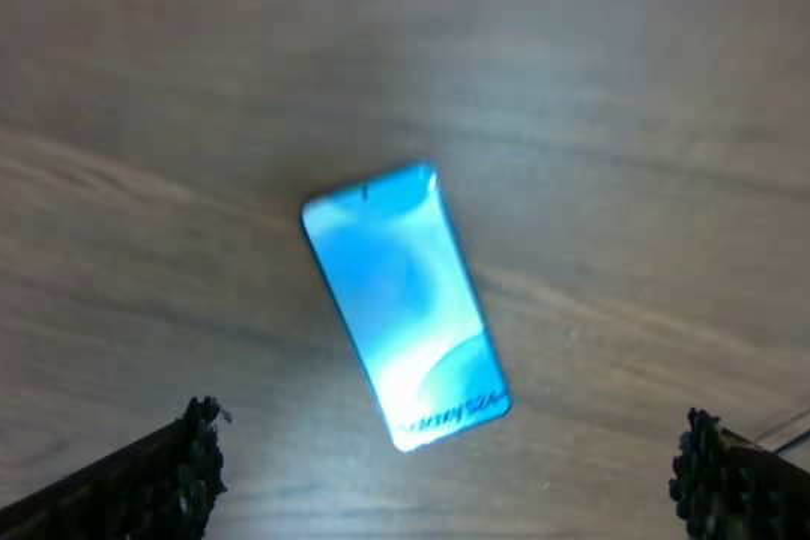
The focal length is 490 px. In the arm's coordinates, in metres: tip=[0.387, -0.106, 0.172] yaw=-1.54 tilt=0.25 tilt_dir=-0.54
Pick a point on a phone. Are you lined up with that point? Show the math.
Phone: pixel (379, 229)
Where the gripper would land: (409, 256)
Gap right in the picture ≈ -0.016 m
Gap up in the picture ≈ 0.014 m
Picture right, in the arm's axes = (cos(yaw), sin(yaw)) = (cos(-1.54), sin(-1.54)) = (0.031, -1.000)
Picture up, in the arm's axes = (-sin(yaw), cos(yaw)) = (1.000, 0.031)
Move = gap right × picture right + gap up × picture up = -0.016 × (0.031, -1.000) + 0.014 × (1.000, 0.031) = (0.014, 0.016) m
New position = tip + move = (0.387, -0.106) + (0.014, 0.016) = (0.401, -0.090) m
Length of the move = √(0.014² + 0.016²) = 0.021 m
Lined up (within 0.02 m)? 0.021 ≥ 0.02, so no
